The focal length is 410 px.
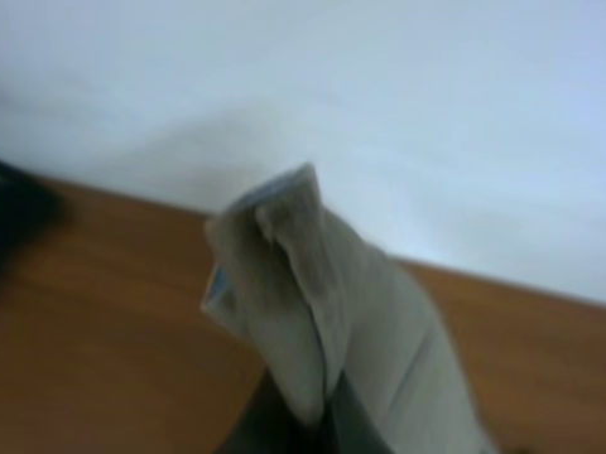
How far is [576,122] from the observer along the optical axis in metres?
0.309

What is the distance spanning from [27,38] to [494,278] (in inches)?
22.18

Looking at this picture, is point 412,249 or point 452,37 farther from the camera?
point 412,249

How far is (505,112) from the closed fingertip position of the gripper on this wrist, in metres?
0.302

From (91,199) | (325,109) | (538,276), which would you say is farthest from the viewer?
(91,199)

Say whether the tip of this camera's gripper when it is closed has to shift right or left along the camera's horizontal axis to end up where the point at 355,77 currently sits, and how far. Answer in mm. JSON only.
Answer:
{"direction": "right", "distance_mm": 43}

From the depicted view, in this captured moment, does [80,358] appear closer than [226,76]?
No

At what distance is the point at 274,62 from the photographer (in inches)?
13.68

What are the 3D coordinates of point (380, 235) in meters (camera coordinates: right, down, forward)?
(0.090, 0.010, 0.474)

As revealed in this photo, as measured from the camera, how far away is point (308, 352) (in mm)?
85

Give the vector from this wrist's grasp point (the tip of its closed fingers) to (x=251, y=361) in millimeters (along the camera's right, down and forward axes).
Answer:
(-51, 101, 319)

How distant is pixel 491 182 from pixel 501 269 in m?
0.131

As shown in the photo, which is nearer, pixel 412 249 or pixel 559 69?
pixel 559 69

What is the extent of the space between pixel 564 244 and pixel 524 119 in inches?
6.14

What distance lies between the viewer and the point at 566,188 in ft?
1.161

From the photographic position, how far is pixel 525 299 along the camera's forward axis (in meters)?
0.454

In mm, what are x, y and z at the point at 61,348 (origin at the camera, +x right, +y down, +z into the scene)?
(-252, 127, 424)

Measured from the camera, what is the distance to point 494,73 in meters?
0.300

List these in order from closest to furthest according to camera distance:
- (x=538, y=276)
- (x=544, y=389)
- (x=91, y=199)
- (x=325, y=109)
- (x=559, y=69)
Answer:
(x=559, y=69) → (x=325, y=109) → (x=544, y=389) → (x=538, y=276) → (x=91, y=199)

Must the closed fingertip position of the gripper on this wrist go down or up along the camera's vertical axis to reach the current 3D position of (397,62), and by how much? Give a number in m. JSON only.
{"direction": "up", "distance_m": 0.162}

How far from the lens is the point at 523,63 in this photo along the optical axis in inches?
11.36

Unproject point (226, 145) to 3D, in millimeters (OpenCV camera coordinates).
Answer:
(-82, -87, 440)

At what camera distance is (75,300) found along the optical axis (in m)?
0.460

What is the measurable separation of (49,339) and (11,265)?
0.127m

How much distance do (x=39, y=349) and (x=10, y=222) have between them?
0.578 feet

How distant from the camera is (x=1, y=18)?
15.85 inches

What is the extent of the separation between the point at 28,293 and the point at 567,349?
0.590m
